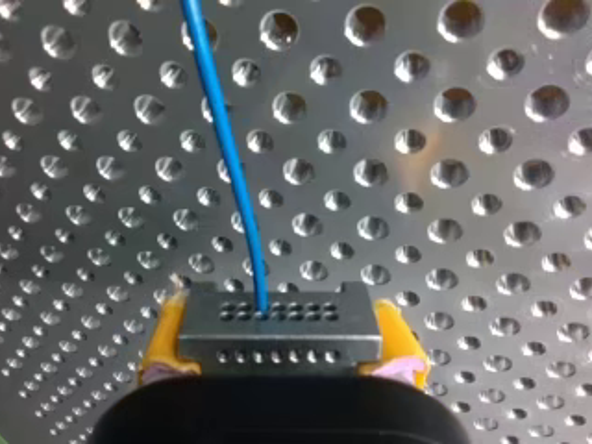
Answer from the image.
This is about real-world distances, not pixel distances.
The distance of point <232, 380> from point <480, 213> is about 10 cm.
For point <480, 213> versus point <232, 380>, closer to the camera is point <232, 380>.
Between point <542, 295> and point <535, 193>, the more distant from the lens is point <542, 295>.
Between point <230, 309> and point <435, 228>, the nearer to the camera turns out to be point <230, 309>.
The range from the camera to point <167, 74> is 15 cm.
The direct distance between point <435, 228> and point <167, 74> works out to 9 cm.
